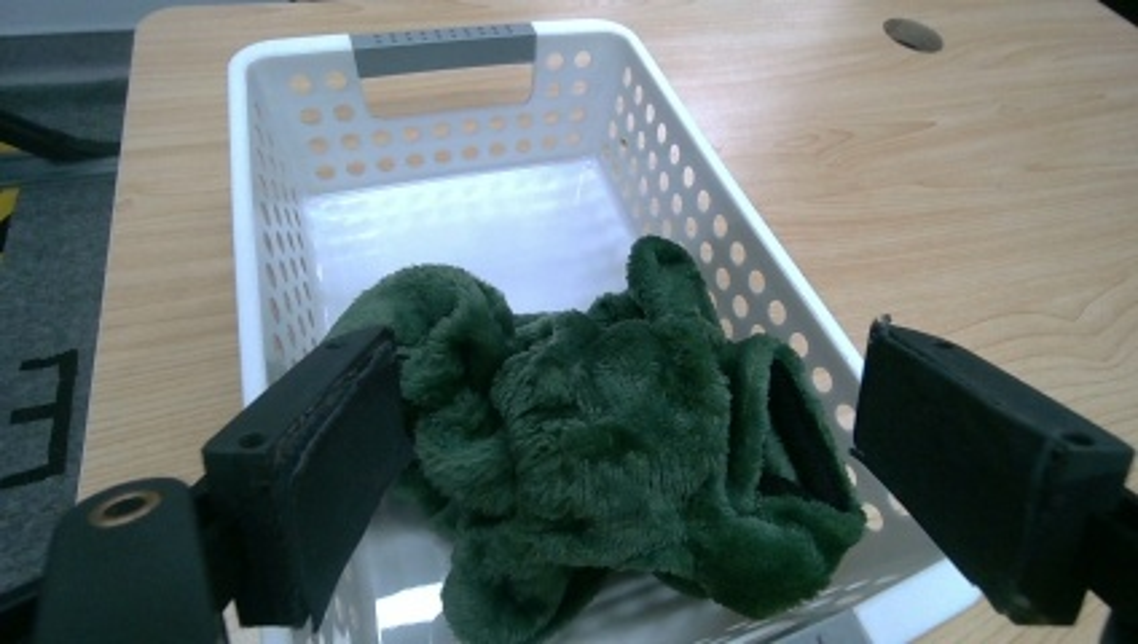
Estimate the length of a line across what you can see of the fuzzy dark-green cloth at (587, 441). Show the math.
Real span ≈ 12.3 cm
Edges: (426, 508), (796, 356)
Span in pixels = √((796 - 426)² + (508 - 356)²) = 400 px
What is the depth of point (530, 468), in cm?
13.8
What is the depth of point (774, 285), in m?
0.20
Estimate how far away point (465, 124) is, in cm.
28.0
